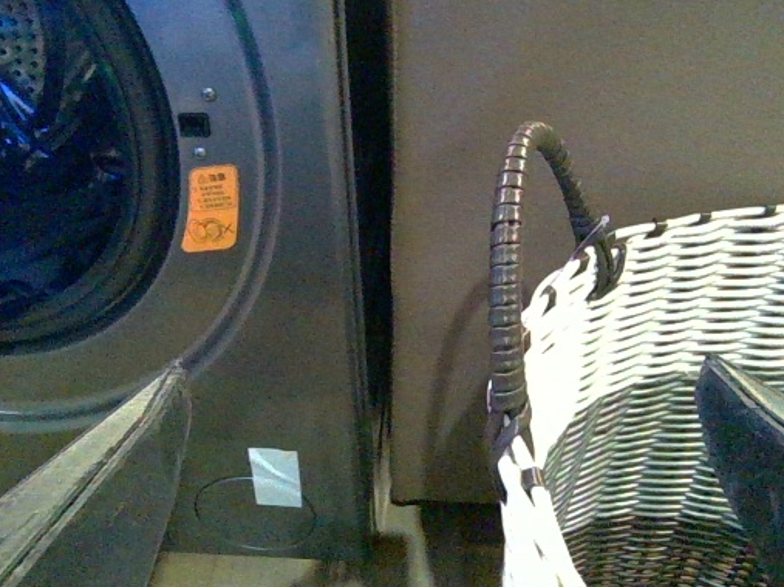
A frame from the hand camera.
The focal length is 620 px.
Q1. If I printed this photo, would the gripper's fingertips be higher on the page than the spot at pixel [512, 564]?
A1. Yes

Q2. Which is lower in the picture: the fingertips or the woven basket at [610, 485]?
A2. The woven basket at [610, 485]

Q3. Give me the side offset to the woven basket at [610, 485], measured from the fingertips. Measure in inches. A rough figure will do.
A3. Right: 6 inches

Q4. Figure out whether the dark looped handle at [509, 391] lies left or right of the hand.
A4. Right

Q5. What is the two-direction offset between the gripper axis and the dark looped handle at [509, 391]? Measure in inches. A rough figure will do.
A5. Right: 1 inch / down: 3 inches

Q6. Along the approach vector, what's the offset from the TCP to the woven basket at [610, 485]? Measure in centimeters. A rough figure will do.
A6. 21 centimeters

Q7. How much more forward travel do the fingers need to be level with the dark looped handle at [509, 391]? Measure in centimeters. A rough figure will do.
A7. 7 centimeters

